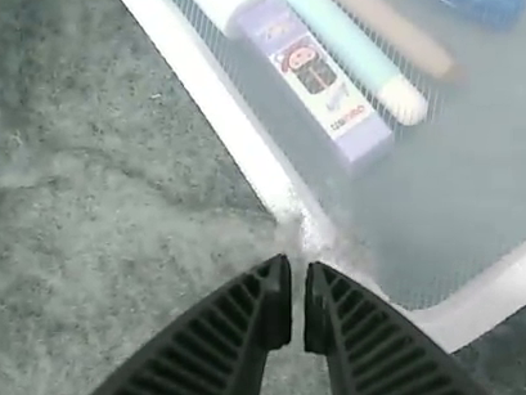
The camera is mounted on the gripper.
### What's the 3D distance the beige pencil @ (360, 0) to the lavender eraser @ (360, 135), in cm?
They're about 5.4 cm apart.

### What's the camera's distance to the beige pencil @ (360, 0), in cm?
Approximately 20.3 cm.

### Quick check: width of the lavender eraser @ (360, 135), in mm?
17 mm wide.

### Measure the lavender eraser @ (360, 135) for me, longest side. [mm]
around 64 mm

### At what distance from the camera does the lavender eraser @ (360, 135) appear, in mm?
180 mm or so.

